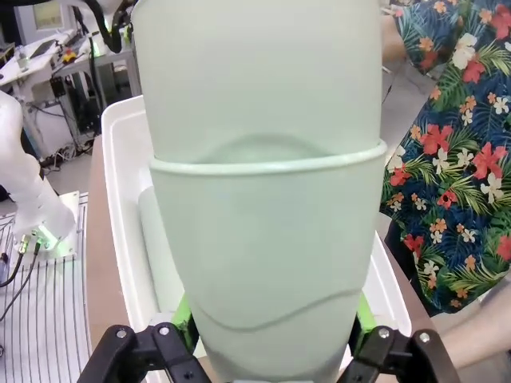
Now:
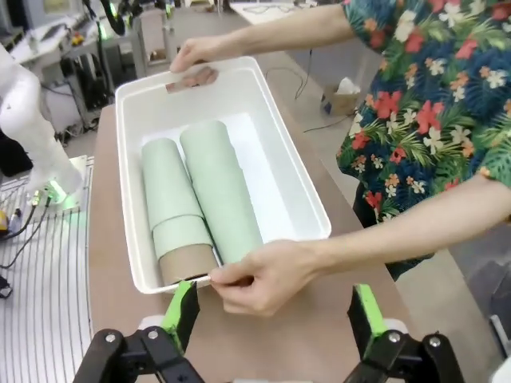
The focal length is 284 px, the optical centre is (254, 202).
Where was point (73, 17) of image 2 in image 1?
[65, 33]
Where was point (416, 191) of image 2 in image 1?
[465, 240]
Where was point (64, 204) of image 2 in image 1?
[55, 251]
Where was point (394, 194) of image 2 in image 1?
[439, 240]
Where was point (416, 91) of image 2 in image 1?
[474, 129]
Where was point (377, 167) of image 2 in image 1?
[419, 208]
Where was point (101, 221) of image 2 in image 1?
[100, 283]
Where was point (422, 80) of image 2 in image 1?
[483, 117]
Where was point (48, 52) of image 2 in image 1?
[38, 70]
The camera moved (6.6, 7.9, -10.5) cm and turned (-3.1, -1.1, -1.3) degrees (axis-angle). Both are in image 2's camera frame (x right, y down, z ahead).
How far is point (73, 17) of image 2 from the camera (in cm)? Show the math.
In image 1: (65, 33)
Lens distortion: too large to triangulate
Estimated depth ≈ 204.7 cm
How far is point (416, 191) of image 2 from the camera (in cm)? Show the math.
In image 1: (465, 240)
Lens distortion: too large to triangulate
Estimated depth ≈ 53.5 cm
